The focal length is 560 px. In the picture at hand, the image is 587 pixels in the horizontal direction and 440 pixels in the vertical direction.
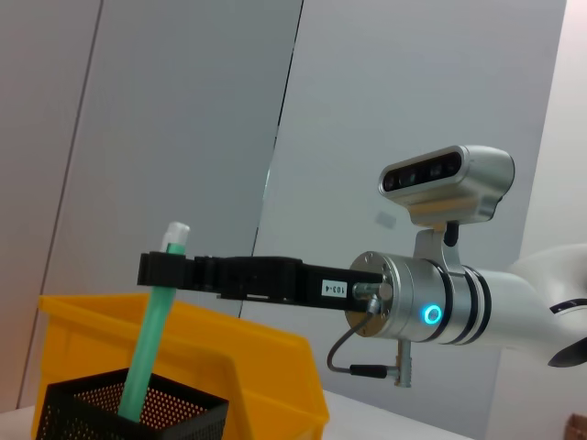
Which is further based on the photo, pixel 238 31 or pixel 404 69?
pixel 404 69

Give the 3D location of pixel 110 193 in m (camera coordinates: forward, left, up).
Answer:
(0.585, 0.184, 0.030)

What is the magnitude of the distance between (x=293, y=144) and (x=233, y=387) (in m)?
0.58

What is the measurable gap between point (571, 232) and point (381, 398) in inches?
72.55

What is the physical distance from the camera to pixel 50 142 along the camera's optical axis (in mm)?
507

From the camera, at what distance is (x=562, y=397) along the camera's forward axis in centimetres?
248.6

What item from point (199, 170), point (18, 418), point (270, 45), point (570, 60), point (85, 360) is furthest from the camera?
point (570, 60)

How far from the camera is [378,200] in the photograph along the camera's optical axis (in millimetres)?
875

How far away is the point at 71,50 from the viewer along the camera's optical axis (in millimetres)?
511

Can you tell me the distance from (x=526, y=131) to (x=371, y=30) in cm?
28.2

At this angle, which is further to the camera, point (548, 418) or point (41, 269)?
point (548, 418)

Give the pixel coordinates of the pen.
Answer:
(149,344)

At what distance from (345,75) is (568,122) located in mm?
1876

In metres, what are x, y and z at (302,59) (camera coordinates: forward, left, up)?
(0.905, -0.024, 0.265)

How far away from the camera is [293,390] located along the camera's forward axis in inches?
19.50

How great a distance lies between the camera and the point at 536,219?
2.39 meters

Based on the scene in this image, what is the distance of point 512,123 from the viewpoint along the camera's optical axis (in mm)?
847

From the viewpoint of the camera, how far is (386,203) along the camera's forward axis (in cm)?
87.3
